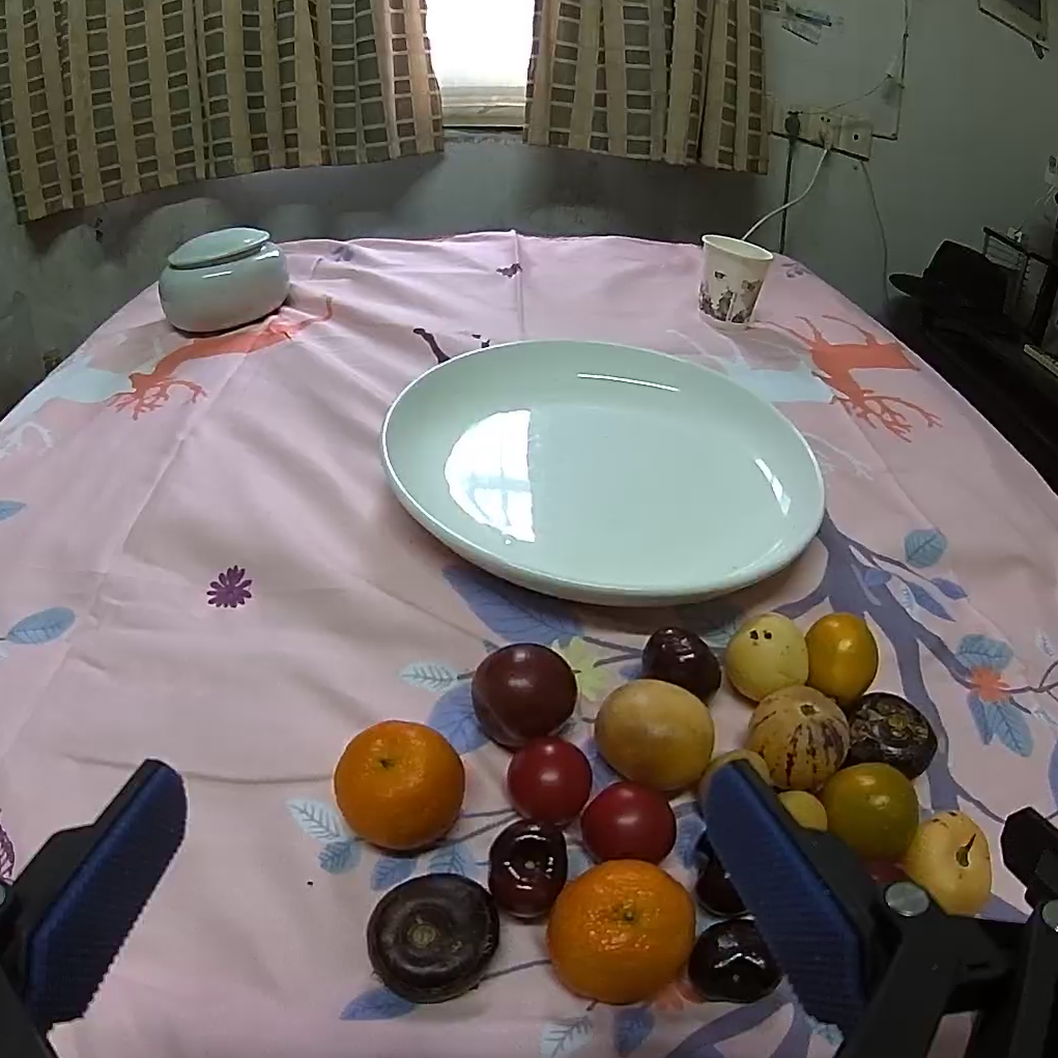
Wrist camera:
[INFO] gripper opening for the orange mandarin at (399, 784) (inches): 2
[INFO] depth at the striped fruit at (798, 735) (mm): 201
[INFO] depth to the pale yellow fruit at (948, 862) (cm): 16
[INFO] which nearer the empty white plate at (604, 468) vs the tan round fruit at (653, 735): tan round fruit
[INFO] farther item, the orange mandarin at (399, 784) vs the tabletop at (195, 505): tabletop
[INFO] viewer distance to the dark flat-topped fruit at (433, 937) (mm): 173
